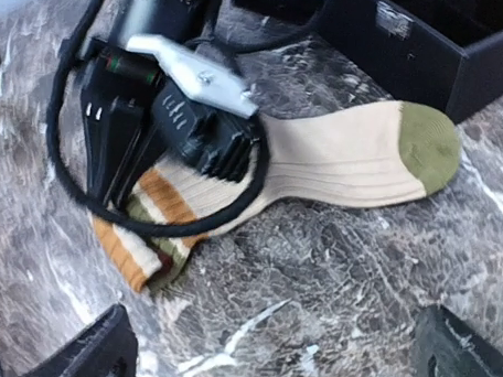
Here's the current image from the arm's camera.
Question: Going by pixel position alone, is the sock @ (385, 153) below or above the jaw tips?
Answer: above

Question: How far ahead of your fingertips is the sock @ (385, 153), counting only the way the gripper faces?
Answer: approximately 15.2 centimetres

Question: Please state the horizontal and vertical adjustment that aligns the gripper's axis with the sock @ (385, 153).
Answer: 7.2 centimetres right / 2.6 centimetres down

